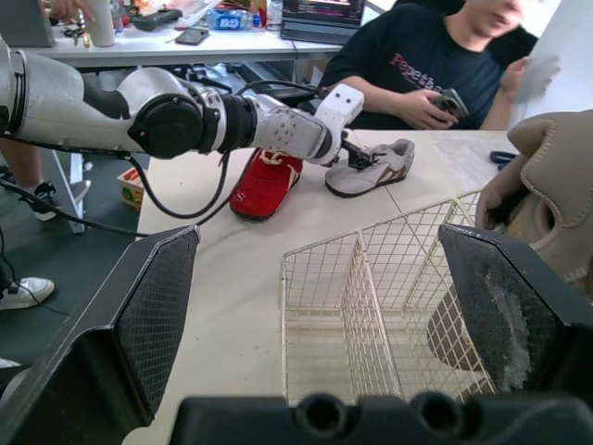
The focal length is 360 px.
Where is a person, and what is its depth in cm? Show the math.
Location: (436, 69)
Edges: (327, 64), (523, 64)
Apparent size = 523 - 327 = 196 px
Real size ≈ 48.2 cm
Depth = focal length · real size / apparent size = 360 · 48.2 / 196 = 88.5 cm
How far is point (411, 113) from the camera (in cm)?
85.9
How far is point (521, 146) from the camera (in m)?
0.19
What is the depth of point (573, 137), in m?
0.16
